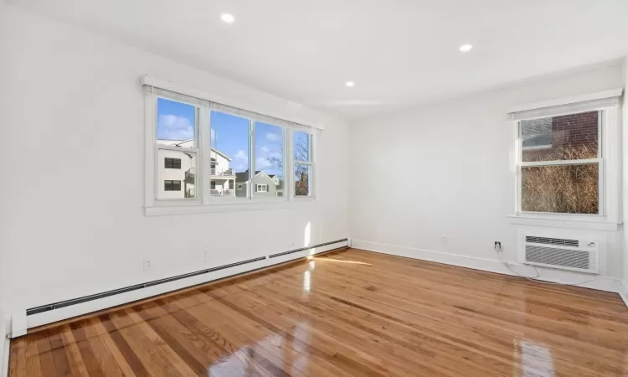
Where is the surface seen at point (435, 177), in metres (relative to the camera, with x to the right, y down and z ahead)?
(1.94, -0.18, 4.51)

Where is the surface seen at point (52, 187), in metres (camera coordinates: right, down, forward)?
(-2.17, -0.01, 2.35)

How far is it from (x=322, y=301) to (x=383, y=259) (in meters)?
2.07

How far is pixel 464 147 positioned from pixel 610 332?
2.63 m

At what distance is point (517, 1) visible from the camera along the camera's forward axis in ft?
6.85

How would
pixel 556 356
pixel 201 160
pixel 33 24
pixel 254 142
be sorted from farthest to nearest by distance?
pixel 254 142 → pixel 201 160 → pixel 33 24 → pixel 556 356

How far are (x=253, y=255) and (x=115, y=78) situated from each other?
2542 mm

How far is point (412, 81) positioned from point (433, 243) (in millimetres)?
2494

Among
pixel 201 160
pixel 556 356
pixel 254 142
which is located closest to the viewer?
pixel 556 356

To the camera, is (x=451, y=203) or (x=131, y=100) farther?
(x=451, y=203)

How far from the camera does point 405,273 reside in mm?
3863

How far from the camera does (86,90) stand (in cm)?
254

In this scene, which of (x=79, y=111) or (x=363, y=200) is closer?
(x=79, y=111)

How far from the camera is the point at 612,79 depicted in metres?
3.17

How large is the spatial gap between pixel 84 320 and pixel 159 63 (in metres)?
2.53

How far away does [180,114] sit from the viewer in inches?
128

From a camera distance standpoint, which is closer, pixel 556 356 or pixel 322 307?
pixel 556 356

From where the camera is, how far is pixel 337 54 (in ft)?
9.61

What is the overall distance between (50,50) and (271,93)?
7.80ft

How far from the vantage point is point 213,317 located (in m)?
2.48

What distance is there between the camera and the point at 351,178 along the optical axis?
564 centimetres

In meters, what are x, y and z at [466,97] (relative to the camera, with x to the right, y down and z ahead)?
(2.25, -1.34, 4.18)

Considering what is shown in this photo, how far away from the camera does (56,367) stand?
179 cm
